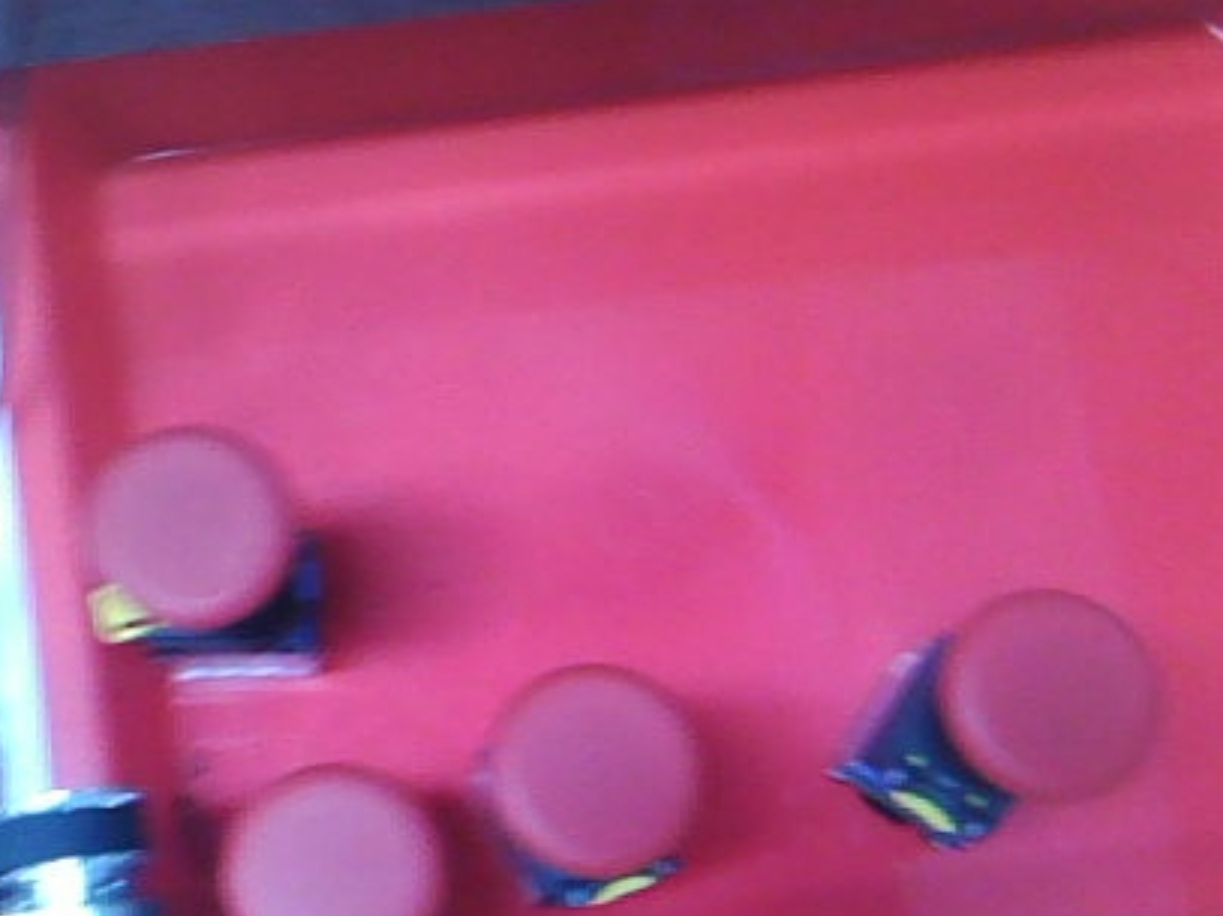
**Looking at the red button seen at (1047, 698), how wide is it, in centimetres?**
around 3.7 centimetres

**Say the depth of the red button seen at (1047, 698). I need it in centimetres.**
around 26.3 centimetres

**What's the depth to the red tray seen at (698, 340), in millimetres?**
around 355 millimetres

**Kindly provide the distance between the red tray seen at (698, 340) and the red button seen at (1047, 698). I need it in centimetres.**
around 13.3 centimetres

